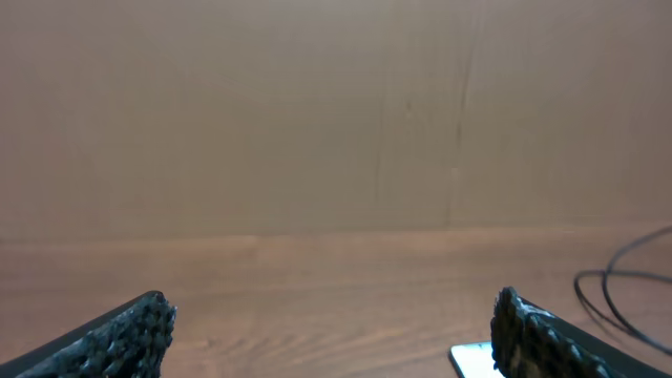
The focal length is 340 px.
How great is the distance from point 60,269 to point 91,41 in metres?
0.354

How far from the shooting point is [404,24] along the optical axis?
53.8 centimetres

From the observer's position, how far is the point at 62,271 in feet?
1.729

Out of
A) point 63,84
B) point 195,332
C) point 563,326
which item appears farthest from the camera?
point 63,84

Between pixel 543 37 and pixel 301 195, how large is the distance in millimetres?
491

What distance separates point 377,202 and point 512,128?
28.0 cm

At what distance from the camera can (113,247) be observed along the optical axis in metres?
0.591

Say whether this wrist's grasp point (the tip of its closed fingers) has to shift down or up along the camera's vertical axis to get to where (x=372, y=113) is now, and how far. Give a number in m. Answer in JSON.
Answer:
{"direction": "up", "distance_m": 0.163}

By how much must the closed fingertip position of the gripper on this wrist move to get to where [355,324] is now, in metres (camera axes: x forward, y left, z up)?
(0.331, -0.024, -0.136)

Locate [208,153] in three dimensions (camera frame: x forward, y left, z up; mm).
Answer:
(579, 219, 61)

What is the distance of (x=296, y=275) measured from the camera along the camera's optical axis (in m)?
0.520

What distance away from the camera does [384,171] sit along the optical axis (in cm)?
62.4

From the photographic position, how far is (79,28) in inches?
19.46

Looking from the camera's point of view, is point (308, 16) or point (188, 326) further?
point (308, 16)

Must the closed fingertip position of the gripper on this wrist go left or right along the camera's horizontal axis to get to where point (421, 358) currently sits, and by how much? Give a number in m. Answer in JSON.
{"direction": "right", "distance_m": 0.095}

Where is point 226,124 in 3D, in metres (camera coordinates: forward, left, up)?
(0.565, 0.184, 0.108)

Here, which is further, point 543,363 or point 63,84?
point 63,84

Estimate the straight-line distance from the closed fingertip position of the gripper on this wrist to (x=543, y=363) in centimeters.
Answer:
5.2

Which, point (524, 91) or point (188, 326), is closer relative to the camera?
point (188, 326)

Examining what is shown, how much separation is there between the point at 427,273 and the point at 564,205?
37.2 cm

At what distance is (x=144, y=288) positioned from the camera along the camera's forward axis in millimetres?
489

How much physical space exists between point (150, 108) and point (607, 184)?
2.832 ft

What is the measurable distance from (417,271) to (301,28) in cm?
41.6

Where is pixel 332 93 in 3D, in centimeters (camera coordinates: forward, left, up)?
(56.5, 0.8, 15.8)

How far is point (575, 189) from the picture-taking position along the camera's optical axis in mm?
677

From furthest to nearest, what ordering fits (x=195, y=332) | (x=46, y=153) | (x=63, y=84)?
1. (x=46, y=153)
2. (x=63, y=84)
3. (x=195, y=332)

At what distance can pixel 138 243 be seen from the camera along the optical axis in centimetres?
60.2
